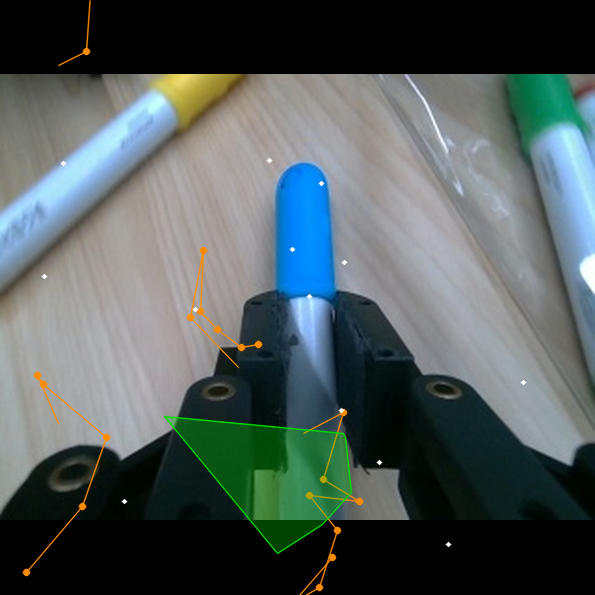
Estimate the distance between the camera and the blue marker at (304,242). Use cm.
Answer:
9.6 cm.
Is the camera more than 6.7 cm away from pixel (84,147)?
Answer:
Yes.
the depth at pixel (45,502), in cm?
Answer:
4.7 cm.
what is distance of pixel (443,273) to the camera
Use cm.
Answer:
12.6 cm.
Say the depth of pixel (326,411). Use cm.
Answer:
8.3 cm.
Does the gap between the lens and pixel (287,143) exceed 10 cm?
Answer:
Yes.
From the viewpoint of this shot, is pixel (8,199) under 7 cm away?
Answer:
No.
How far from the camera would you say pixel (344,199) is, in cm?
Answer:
13.6 cm.
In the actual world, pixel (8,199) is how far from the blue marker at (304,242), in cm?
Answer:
10.5 cm.
